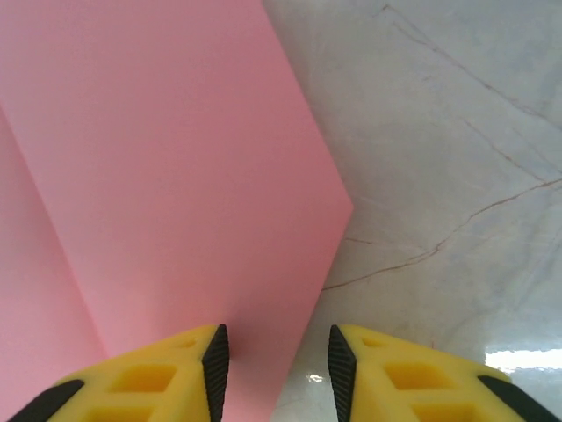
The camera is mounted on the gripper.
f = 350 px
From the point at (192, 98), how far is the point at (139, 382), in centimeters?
6.9 cm.
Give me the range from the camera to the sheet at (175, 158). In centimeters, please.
9.4 cm.
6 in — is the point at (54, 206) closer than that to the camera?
Yes.
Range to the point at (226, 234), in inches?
3.7 in.
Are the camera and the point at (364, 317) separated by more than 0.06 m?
Yes.
